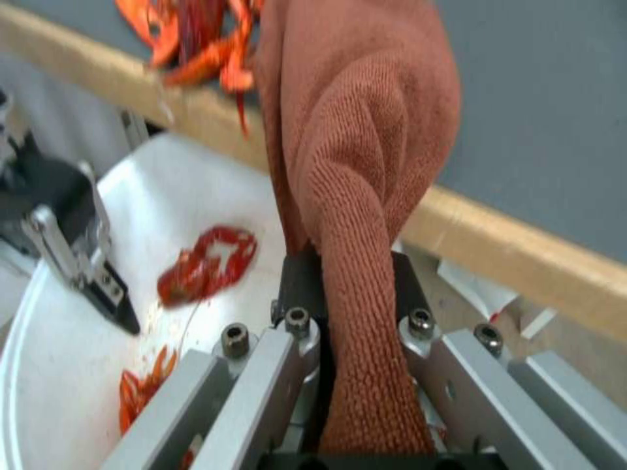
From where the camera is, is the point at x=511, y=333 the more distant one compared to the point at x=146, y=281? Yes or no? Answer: yes
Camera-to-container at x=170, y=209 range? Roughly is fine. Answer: Roughly 282 millimetres from the viewpoint.
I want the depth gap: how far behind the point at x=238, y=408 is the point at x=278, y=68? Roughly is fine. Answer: Roughly 96 millimetres farther from the camera.
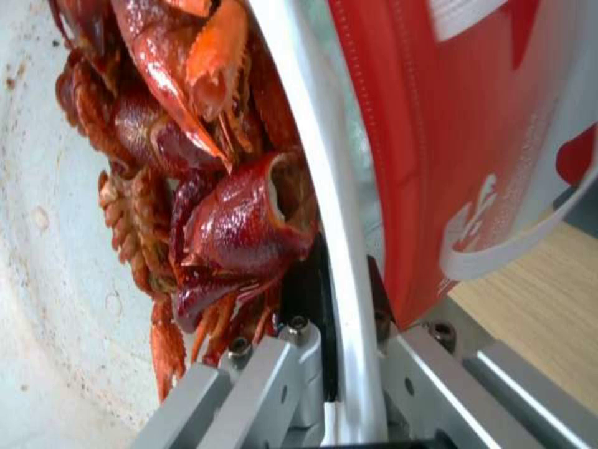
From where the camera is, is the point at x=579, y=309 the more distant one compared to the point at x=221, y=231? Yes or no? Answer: yes
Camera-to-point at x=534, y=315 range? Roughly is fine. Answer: Roughly 432 millimetres from the viewpoint.
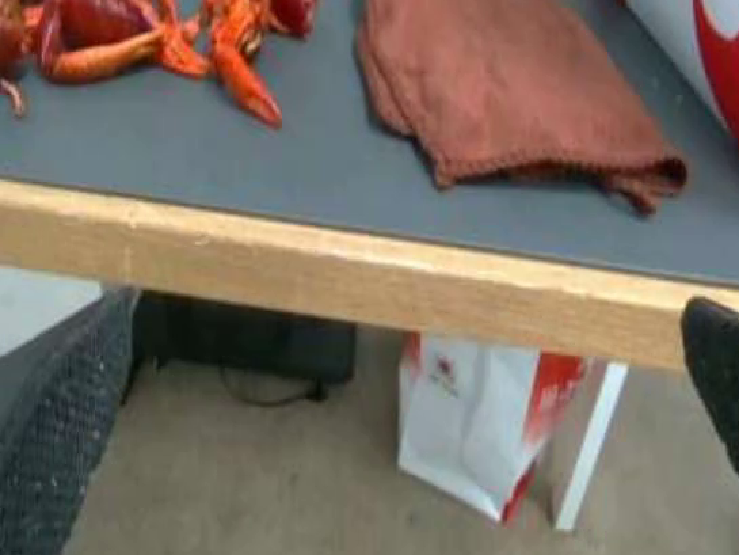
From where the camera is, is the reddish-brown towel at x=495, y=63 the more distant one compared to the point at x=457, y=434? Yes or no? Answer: no
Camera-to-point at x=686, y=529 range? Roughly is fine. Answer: Roughly 1170 millimetres from the viewpoint.
